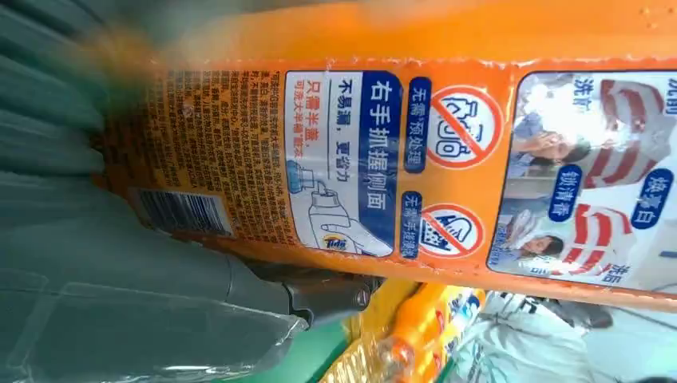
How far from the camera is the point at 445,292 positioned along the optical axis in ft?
1.83

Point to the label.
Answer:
[479, 159]

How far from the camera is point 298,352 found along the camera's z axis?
41.7 cm

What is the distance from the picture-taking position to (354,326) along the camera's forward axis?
49.0cm
